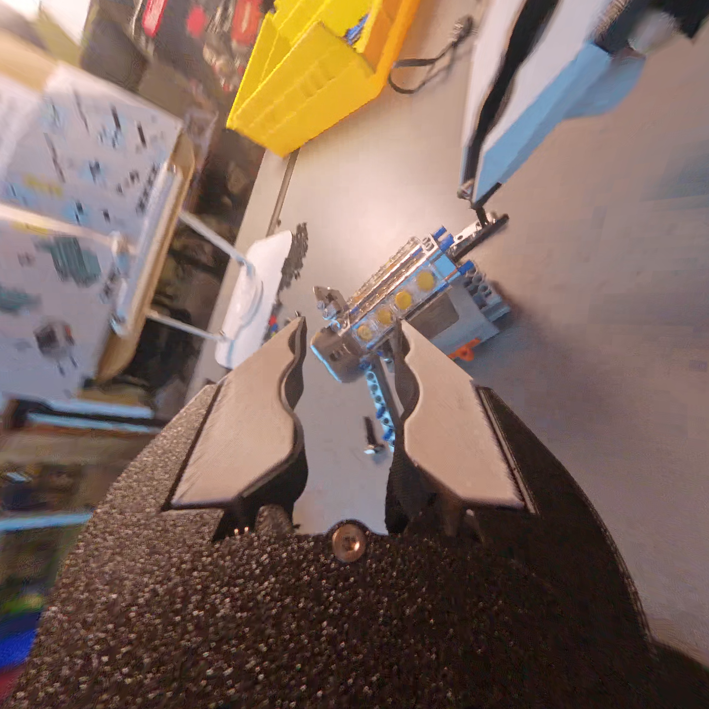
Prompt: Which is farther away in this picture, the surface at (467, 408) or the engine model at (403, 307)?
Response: engine model at (403, 307)

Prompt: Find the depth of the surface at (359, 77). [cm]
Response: 36

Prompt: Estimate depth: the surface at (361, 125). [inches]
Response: 16

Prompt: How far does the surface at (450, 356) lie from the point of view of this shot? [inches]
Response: 8

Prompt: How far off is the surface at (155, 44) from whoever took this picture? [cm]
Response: 47

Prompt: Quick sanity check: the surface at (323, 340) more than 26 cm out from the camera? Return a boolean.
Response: false

